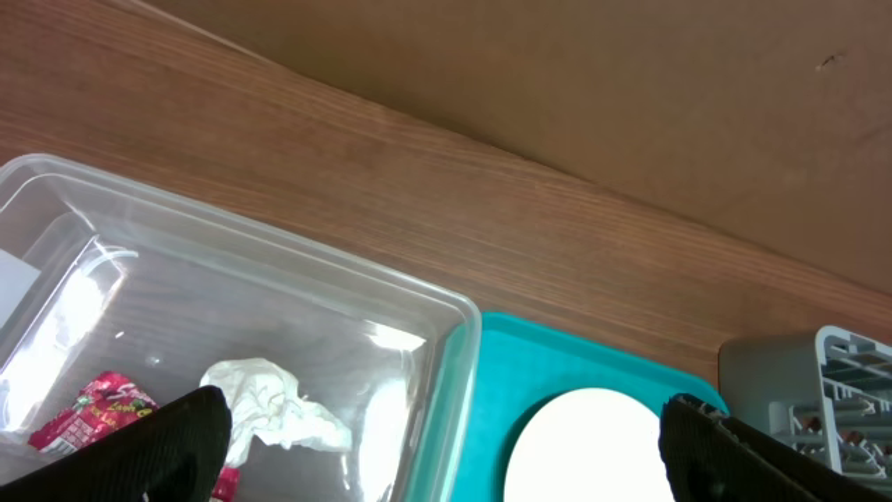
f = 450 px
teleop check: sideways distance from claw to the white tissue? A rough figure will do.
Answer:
4 inches left.
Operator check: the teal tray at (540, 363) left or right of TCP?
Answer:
Right.
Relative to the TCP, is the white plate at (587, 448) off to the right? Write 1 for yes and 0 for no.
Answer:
1
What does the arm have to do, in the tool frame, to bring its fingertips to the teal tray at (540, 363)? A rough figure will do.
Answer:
3 inches right / 8 inches down / 11 inches forward.
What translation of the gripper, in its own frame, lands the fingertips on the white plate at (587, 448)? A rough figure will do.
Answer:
5 inches right / 11 inches down / 9 inches forward.
